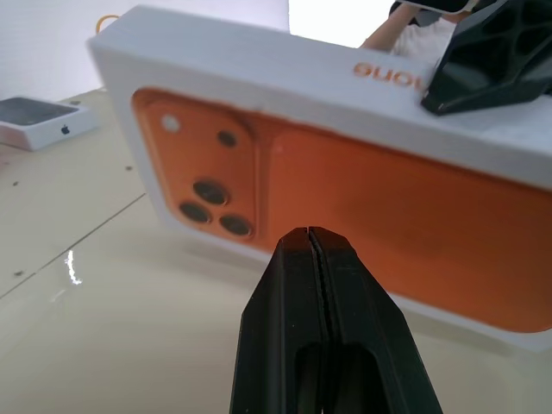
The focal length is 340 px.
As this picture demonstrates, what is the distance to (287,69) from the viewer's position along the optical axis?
10.2cm

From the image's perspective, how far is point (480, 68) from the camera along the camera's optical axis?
8.9 cm

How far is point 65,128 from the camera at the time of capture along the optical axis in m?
0.436

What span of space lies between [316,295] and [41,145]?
0.467 meters

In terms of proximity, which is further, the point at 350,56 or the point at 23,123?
the point at 23,123

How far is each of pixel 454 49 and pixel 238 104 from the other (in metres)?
0.063

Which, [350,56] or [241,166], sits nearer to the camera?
[350,56]

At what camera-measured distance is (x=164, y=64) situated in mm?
108

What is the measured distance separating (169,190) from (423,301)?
0.122 metres

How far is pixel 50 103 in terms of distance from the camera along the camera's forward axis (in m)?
0.486

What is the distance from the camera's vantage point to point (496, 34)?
87 millimetres

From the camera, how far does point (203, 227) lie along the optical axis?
175mm

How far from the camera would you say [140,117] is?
0.130m

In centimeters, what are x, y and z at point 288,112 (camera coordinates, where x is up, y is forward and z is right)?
(2.9, 10.5, 0.4)

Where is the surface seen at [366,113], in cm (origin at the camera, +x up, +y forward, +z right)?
(2.7, 9.6, 2.6)

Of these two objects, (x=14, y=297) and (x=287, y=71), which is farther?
(x=14, y=297)

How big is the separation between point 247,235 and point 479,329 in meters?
0.111

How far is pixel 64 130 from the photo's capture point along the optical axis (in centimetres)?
43.4

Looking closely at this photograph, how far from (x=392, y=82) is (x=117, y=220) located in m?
0.239

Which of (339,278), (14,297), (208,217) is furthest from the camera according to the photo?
(14,297)

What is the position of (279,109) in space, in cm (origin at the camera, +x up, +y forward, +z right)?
(3.0, 10.5, 0.1)

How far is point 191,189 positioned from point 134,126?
35 millimetres

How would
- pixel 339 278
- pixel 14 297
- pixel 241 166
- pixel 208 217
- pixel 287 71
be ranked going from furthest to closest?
pixel 14 297
pixel 208 217
pixel 241 166
pixel 287 71
pixel 339 278
